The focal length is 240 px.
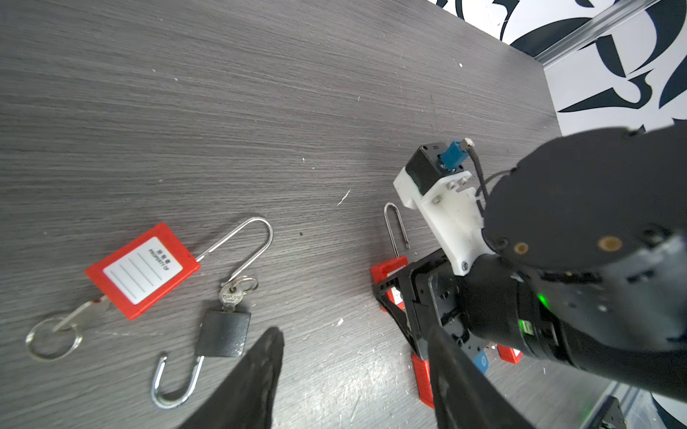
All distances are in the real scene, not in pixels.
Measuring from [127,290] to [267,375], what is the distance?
0.129 m

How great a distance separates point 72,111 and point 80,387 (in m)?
0.169

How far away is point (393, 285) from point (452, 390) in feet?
0.487

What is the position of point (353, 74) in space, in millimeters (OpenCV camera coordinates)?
(1, -156, 307)

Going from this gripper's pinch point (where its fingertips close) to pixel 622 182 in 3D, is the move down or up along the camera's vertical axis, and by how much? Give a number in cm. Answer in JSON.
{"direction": "up", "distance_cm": 5.8}

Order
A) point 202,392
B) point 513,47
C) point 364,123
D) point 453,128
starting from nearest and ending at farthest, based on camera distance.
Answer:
point 202,392, point 364,123, point 453,128, point 513,47

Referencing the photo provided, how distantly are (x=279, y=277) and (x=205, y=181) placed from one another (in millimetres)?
99

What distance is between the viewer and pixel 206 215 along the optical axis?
0.195 metres

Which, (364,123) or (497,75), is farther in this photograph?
(497,75)

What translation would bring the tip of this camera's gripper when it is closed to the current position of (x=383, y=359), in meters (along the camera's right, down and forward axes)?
(0.033, 0.099, 0.153)

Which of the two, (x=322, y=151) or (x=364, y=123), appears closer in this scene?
(x=322, y=151)

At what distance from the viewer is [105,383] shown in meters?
0.150

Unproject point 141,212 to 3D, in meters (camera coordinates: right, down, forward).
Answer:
(-0.154, 0.005, 0.175)

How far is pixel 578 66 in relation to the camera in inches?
25.47

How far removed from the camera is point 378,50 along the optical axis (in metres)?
0.340

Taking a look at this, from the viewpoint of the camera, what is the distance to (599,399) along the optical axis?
448 millimetres

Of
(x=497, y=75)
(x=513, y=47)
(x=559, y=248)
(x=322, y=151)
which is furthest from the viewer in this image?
(x=513, y=47)

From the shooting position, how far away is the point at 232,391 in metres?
0.063

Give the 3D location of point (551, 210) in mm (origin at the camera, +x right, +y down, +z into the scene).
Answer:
(73, 2, 88)

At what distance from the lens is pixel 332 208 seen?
0.832 feet

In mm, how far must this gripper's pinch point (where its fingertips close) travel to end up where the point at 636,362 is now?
123

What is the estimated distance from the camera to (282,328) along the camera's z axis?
0.678ft

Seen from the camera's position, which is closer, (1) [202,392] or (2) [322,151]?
(1) [202,392]

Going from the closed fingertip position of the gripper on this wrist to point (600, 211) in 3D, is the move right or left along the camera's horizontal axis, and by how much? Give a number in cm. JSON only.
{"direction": "right", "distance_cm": 8.0}

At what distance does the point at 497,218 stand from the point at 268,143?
0.204m

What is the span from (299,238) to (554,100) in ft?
2.791

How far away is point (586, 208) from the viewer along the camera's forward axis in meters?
0.080
